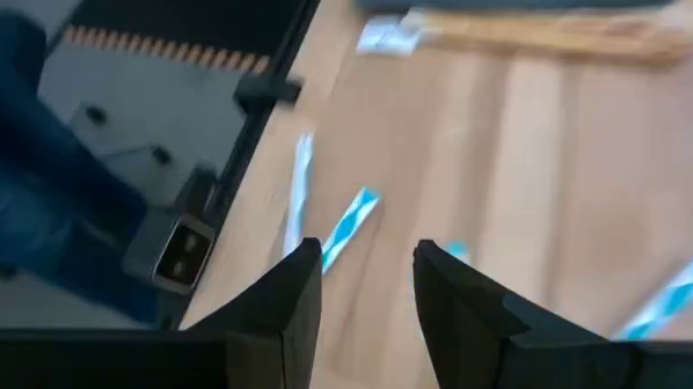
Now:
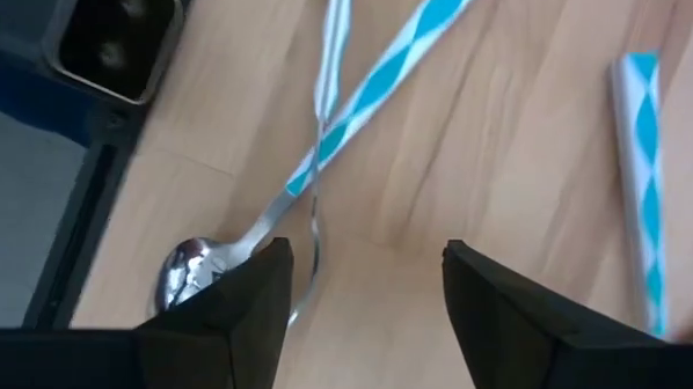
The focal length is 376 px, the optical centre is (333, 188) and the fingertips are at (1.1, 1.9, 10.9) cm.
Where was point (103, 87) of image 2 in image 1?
[173, 283]
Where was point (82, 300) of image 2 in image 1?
out of view
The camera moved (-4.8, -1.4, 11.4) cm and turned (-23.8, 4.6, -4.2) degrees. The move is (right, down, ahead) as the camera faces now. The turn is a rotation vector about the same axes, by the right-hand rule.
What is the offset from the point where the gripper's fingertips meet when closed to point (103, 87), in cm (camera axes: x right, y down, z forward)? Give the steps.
Same point in image 1: (173, 283)
Lens distortion: small
Corrected for the turn = (173, 283) rotated by (23.8, -4.6, 4.2) degrees = (137, 111)
Parallax in x = 137 − 103 = 34 px
Pixels from centre = 137 − 333 = -196 px
Depth = (focal length × move right − pixels from centre × move ahead) / parallax = (376 × (-4.8) − (-196) × 11.4) / 34 = (-1804.8 − (-2234.4)) / 34 = 429.6 / 34 = 12.6 cm
Right of the camera = (x − centre x) × depth / focal length = (103 − 333) × 12.6 / 376 = -7.7 cm
Down from the camera = (y − centre y) × depth / focal length = (87 − 188) × 12.6 / 376 = -3.4 cm
From the fingertips = (right, down, depth) − fingertips = (-7.7, -3.4, 12.6) − (1.1, 1.9, 10.9) = (-8.8, -5.3, 1.7) cm
If I closed now, would that point be between the fingertips? no
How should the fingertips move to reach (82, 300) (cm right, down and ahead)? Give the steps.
Same point in image 1: out of view, so can't triangulate
Depth by eye ≈ 14.6 cm
Right of the camera ≈ -9.9 cm
Down from the camera ≈ 4.4 cm
From the fingertips = (right, down, depth) − fingertips = (-9.9, 4.4, 14.6) − (1.1, 1.9, 10.9) = (-11.0, 2.5, 3.7) cm
If I closed now, would that point be between the fingertips? no
